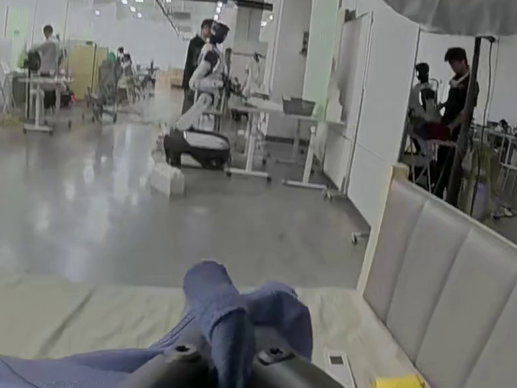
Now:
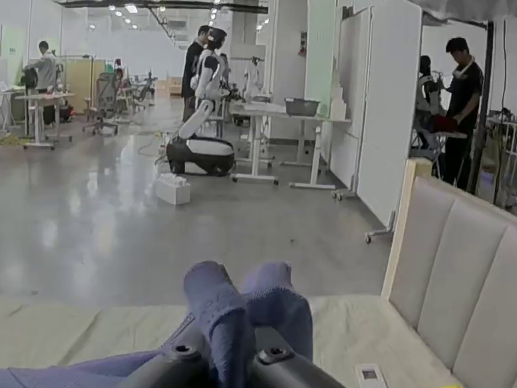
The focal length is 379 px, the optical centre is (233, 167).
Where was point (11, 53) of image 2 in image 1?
[16, 35]
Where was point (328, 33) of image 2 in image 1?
[329, 35]
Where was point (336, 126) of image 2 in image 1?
[331, 127]
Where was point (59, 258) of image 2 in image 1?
[52, 240]
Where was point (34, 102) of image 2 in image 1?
[36, 85]
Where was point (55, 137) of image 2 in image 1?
[54, 122]
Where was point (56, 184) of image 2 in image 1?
[53, 168]
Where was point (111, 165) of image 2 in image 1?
[108, 153]
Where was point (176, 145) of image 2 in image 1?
[173, 136]
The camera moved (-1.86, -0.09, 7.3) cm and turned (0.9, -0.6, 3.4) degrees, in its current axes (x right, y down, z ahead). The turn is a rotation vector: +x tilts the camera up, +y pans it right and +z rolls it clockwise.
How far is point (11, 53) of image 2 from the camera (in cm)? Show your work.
In image 1: (16, 35)
Lens distortion: too large to triangulate
Depth by eye ≈ 615.9 cm
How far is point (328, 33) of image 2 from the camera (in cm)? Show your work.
In image 1: (329, 35)
Lens distortion: too large to triangulate
Depth by eye ≈ 368.1 cm
